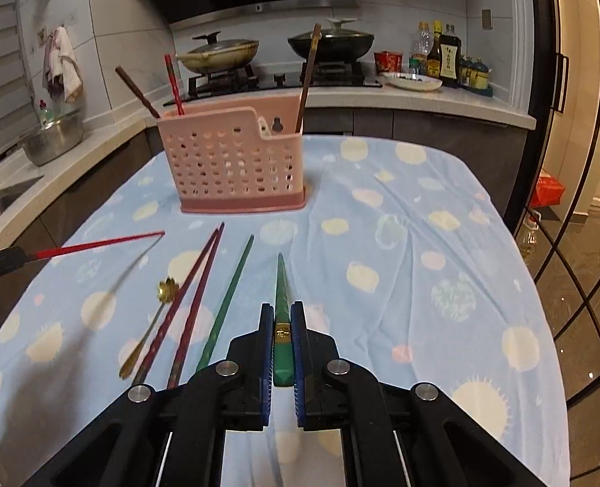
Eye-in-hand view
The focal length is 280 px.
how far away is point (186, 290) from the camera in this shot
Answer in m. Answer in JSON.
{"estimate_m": 0.283}
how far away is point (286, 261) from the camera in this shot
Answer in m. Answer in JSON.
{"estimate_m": 0.311}
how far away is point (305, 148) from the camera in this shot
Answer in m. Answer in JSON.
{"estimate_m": 0.519}
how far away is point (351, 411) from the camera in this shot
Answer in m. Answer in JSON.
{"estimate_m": 0.062}
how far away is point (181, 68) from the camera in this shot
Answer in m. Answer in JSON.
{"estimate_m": 1.183}
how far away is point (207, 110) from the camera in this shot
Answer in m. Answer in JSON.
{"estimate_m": 0.352}
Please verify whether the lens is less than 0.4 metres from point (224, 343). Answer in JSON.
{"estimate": true}
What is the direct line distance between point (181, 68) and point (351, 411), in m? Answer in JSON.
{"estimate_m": 1.599}
